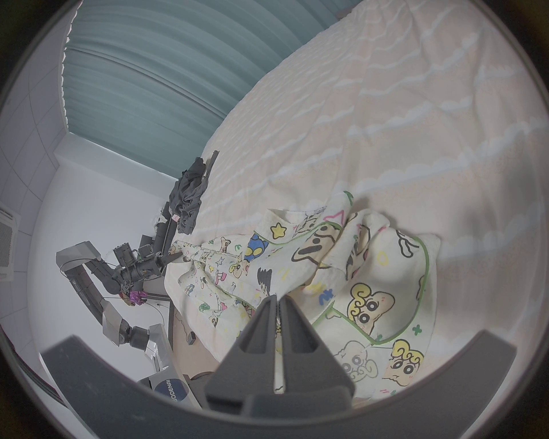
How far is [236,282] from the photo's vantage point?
0.863 ft

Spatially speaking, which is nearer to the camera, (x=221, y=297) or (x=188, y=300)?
(x=221, y=297)

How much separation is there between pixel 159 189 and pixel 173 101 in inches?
58.58

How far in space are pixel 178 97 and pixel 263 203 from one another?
1725mm

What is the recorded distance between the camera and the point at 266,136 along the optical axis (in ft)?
1.175

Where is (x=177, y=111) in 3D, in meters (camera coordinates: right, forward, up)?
(-1.062, 1.213, 1.187)

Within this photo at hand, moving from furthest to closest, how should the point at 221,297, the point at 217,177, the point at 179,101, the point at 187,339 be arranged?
1. the point at 187,339
2. the point at 179,101
3. the point at 217,177
4. the point at 221,297

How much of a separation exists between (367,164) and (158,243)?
2.660 meters

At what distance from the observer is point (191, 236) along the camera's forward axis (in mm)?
610

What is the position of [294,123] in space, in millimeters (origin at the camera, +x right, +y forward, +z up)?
(43, 285, 209)

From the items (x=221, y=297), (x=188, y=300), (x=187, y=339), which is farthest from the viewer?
(x=187, y=339)

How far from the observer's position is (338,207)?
115mm

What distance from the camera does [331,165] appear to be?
0.185 metres

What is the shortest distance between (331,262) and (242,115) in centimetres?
88.1

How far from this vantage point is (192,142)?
165.5 cm

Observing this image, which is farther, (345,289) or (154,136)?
(154,136)

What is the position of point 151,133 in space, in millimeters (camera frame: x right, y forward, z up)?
(-1595, 1412, 1121)

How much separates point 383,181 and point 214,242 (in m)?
0.353

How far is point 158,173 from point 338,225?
2.906 m

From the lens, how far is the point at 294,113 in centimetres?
29.7

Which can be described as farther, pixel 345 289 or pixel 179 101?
pixel 179 101

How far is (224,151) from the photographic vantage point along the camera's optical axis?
2.135 feet

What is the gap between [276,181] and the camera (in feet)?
0.855
